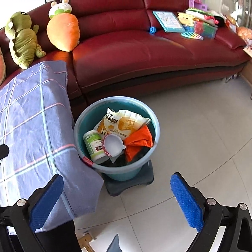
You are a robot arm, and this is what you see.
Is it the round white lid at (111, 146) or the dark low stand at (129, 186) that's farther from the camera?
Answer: The dark low stand, by depth.
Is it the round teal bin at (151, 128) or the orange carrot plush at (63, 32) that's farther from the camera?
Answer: The orange carrot plush, by depth.
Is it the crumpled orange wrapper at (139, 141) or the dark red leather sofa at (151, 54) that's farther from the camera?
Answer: The dark red leather sofa, by depth.
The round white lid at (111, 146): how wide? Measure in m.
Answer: 0.054m
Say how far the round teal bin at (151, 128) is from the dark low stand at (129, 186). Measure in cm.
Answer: 33.2cm
